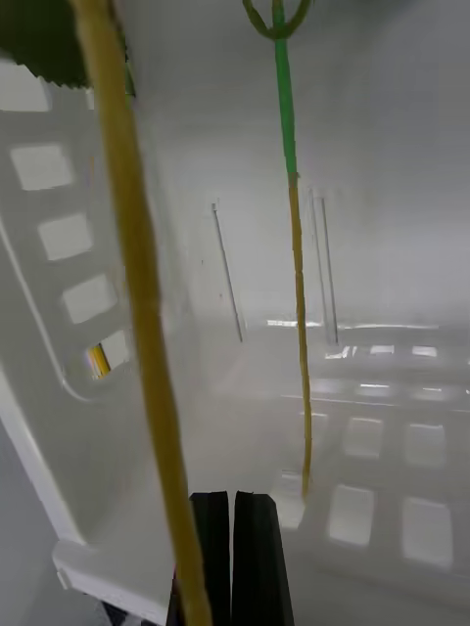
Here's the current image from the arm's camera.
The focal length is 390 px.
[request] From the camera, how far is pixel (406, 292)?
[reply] 16.2 centimeters
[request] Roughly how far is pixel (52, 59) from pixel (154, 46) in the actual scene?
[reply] 4.8 centimeters
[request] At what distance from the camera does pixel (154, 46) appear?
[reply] 16.4 centimeters
